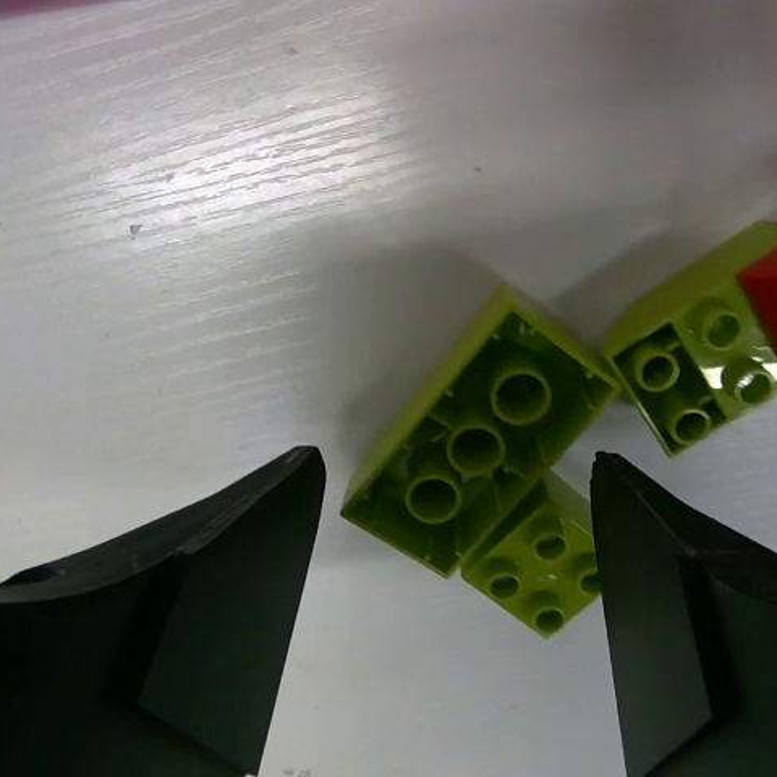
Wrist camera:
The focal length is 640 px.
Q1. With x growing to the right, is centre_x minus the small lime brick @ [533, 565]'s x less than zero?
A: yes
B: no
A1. A

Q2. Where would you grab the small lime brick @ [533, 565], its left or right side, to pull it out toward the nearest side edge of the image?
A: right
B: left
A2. A

